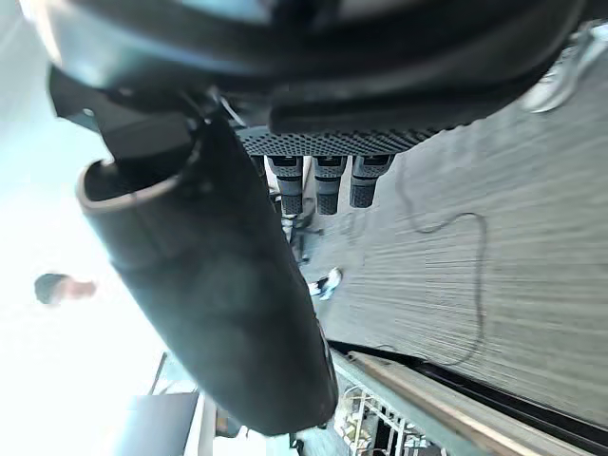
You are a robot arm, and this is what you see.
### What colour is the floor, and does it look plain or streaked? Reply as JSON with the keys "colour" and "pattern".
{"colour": "grey", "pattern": "streaked"}

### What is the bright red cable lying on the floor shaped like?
The cable is dark, not bright red; it curves in a loose bend.

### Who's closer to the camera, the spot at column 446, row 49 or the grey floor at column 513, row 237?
The spot at column 446, row 49.

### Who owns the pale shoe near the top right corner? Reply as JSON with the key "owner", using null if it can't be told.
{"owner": null}

